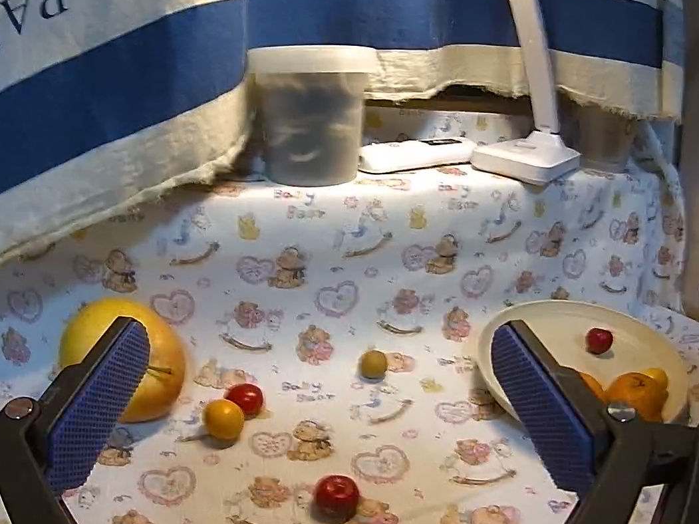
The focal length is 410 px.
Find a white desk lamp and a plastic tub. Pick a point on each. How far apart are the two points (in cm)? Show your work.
White desk lamp: pixel (539, 159), depth ≈ 33.9 cm
Plastic tub: pixel (313, 90), depth ≈ 29.4 cm
Offset across the image ≈ 21.3 cm
Depth offset = 33.9 - 29.4 = 4.5 cm
Total distance = √(offset across the image² + depth offset²) = √(21.3² + 4.5²) = 21.8 cm
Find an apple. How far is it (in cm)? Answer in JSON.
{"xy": [336, 495], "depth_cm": 17.8}
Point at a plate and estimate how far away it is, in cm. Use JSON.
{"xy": [560, 324], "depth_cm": 33.7}
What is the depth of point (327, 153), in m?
0.32
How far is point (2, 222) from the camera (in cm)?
21.4
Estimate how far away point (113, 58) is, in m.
0.23
